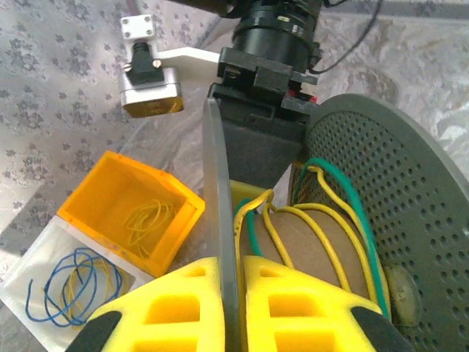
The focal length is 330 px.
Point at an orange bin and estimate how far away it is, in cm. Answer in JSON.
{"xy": [120, 187], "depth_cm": 54.7}
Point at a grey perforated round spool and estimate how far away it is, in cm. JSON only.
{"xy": [431, 224], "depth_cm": 12.3}
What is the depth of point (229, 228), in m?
0.079
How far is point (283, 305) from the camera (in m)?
0.072
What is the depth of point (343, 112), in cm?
17.1
